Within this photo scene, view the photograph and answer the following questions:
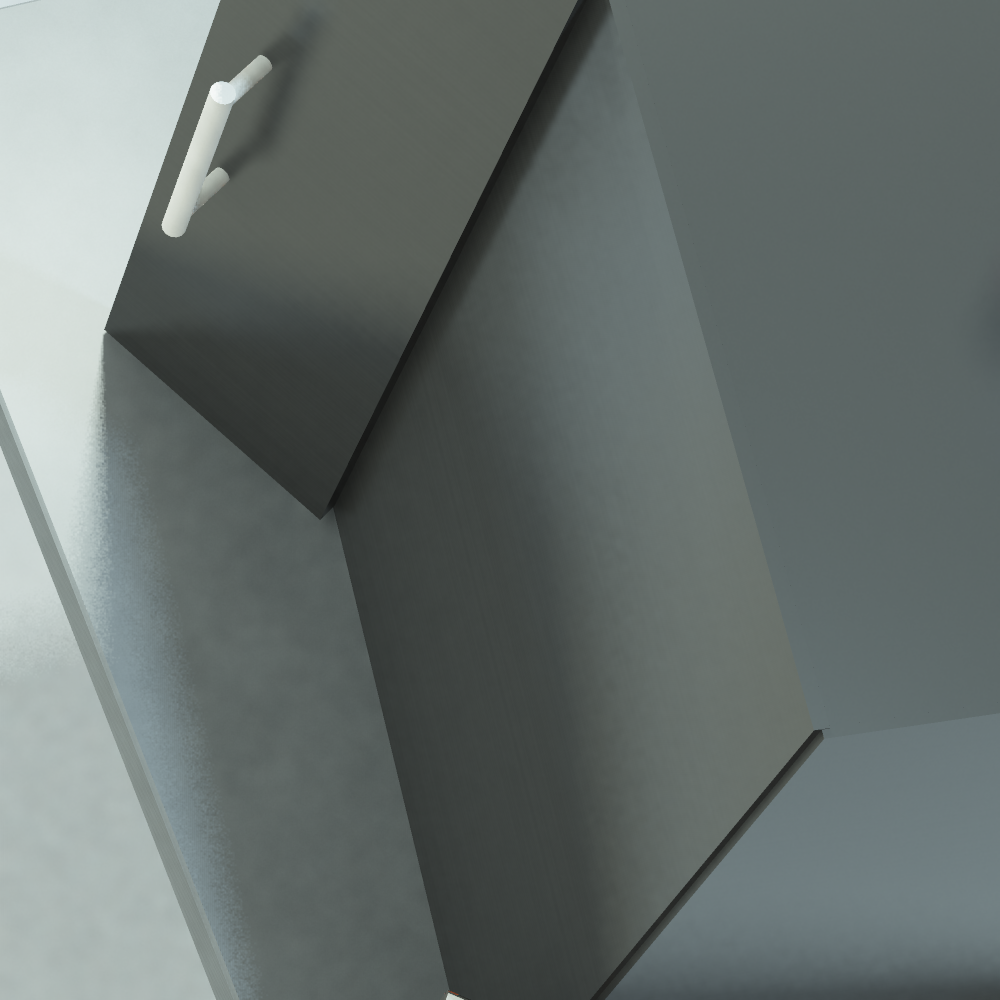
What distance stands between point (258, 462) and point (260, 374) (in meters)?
0.072

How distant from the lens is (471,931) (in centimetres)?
190.8

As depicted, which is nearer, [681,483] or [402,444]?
[681,483]

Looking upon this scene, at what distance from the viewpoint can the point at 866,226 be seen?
159.0 cm

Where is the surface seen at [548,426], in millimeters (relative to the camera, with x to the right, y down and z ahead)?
(20, -30, 1727)

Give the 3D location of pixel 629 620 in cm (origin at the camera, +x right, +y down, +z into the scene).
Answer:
(5.1, 4.7, 166.3)

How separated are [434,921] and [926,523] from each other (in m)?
0.493

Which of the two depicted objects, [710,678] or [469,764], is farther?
[469,764]

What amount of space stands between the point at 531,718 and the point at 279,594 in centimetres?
25.5

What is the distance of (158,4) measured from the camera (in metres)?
2.134

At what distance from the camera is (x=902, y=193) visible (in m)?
1.600

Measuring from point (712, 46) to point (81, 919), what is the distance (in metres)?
1.253

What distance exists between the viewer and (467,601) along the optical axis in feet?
6.091

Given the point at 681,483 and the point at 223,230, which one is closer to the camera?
the point at 681,483

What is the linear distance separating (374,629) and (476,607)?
0.525ft

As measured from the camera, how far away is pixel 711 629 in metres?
1.579

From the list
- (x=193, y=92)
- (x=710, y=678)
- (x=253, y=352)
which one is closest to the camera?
(x=710, y=678)

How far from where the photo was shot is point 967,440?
1.561 m

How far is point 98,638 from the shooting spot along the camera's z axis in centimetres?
198.2

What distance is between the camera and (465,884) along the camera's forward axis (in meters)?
1.908

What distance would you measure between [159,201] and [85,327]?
139 mm

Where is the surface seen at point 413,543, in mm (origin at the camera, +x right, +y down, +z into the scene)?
(-39, 20, 1922)

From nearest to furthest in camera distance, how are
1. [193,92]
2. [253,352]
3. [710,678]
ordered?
[710,678]
[193,92]
[253,352]
